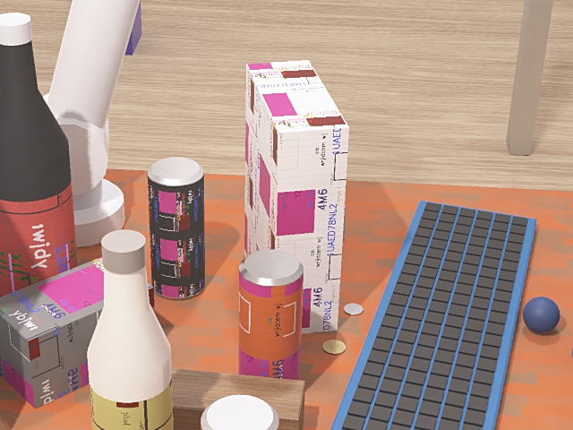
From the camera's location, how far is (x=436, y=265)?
3.864 feet

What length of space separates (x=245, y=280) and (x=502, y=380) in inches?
10.03

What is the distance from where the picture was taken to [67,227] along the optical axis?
3.410 feet

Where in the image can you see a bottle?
(129, 345)

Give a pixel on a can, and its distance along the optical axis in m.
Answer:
(270, 314), 0.948 m

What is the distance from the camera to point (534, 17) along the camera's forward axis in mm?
3130

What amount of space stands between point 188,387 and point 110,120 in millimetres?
2591

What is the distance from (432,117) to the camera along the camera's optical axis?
354.6 cm

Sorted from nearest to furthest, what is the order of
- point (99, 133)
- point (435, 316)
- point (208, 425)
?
point (208, 425)
point (435, 316)
point (99, 133)

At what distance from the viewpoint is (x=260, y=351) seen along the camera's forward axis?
0.968 m

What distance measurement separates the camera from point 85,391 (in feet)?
3.336

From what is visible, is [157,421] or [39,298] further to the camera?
[39,298]

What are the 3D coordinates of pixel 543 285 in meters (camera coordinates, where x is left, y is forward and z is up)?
(-0.261, 1.183, -0.071)

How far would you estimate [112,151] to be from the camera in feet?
10.812

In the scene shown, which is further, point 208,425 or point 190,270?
point 190,270

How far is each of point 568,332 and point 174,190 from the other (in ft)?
1.305

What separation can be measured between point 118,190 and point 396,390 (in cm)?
41.5

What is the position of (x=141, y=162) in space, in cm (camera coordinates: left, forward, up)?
(40.5, 324.4, 14.6)

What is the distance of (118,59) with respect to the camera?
1.153 meters
